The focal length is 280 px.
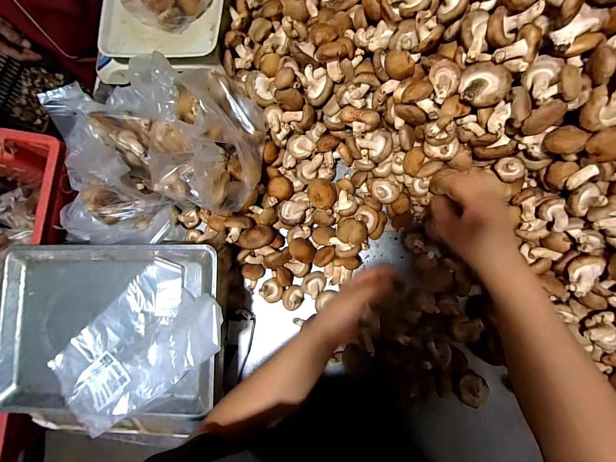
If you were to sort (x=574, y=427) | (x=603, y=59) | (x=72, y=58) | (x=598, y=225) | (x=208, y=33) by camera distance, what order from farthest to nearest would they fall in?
(x=72, y=58), (x=208, y=33), (x=598, y=225), (x=603, y=59), (x=574, y=427)

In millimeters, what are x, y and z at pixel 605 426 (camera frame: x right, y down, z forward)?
(260, 170, 248)

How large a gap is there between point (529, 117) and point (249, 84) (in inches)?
16.68

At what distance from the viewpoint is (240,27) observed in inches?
20.82

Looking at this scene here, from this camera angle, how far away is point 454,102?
365mm

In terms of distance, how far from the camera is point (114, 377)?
16.78 inches

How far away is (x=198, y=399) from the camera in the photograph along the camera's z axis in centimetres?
40.9

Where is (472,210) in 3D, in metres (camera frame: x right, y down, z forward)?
(0.185, -0.023, 0.321)

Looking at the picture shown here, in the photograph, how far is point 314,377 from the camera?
0.370 meters

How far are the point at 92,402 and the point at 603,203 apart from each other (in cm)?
73.5

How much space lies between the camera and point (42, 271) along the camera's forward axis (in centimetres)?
46.1

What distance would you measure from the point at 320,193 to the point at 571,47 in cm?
35.5

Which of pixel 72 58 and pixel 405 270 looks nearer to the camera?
pixel 405 270

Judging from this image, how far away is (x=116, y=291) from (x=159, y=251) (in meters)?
0.101

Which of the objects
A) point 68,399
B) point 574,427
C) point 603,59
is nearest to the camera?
point 574,427

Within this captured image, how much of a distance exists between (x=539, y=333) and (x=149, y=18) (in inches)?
28.70

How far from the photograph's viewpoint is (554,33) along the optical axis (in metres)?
0.333

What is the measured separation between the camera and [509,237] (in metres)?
0.318

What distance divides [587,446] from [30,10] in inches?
41.98

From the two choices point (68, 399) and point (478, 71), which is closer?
point (478, 71)

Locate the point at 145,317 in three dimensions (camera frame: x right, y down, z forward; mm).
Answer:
(-246, 132, 432)

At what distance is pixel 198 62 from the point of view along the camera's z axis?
0.499 meters

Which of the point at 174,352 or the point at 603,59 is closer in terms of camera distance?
the point at 603,59
